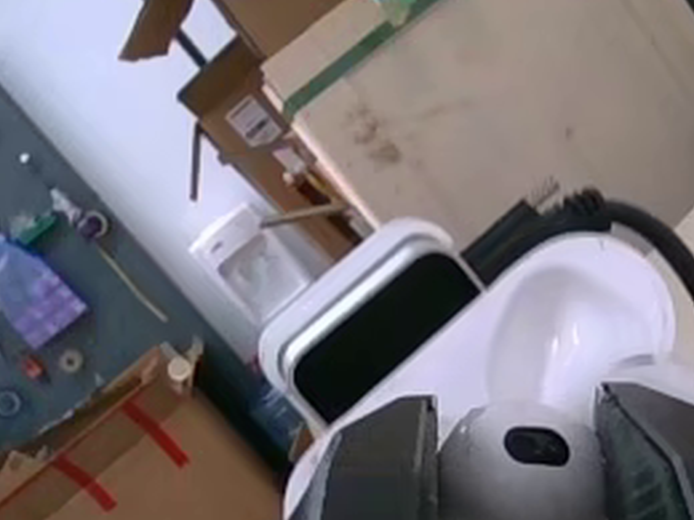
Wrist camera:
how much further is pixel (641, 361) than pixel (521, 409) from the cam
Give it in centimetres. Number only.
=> 2.7
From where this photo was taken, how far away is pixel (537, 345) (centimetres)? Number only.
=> 14.0
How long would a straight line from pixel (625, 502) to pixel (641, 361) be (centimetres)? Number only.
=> 4.6
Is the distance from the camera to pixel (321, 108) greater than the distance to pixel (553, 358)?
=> Yes.
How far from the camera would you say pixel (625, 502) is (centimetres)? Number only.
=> 8.3
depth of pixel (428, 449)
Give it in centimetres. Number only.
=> 8.3
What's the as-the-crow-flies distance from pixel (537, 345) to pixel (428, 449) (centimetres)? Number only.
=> 6.1
